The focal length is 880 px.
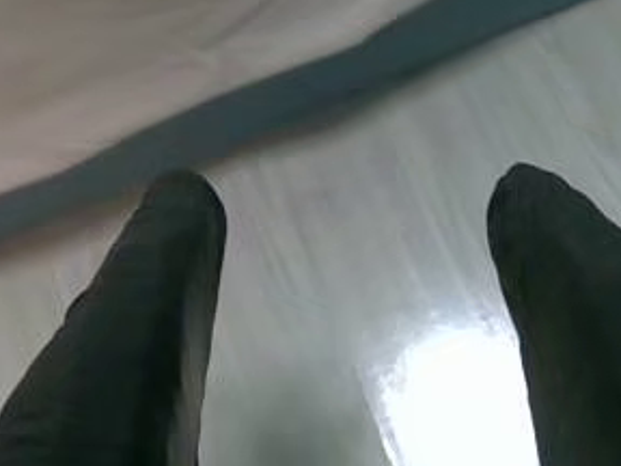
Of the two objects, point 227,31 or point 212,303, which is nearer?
point 212,303

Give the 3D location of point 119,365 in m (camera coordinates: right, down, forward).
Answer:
(-0.015, 0.010, 0.070)

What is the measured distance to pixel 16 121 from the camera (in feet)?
1.642

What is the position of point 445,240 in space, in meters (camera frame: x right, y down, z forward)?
(0.104, 0.005, 0.702)

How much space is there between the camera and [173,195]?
9.5 centimetres

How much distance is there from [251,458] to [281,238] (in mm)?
167

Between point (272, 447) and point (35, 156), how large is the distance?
0.285m

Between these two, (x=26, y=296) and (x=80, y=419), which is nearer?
(x=80, y=419)

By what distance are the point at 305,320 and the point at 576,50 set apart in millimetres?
312

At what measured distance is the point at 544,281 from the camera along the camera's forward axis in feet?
0.290

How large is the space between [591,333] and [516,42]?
27.31 inches

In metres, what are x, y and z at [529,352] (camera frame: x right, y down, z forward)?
(0.022, 0.012, 0.091)

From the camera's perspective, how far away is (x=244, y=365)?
695 mm

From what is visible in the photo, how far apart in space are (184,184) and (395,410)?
0.593 meters

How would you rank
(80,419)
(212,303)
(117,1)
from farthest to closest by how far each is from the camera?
1. (117,1)
2. (212,303)
3. (80,419)

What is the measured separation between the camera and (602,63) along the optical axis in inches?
28.40

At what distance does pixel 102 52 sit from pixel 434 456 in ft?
1.228

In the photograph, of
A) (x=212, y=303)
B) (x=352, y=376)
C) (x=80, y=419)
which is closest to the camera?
(x=80, y=419)

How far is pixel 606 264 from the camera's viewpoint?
0.082m

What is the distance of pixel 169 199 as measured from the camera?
94mm

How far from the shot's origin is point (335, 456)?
672 millimetres

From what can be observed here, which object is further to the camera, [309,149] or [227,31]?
[309,149]

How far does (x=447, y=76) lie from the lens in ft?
2.409
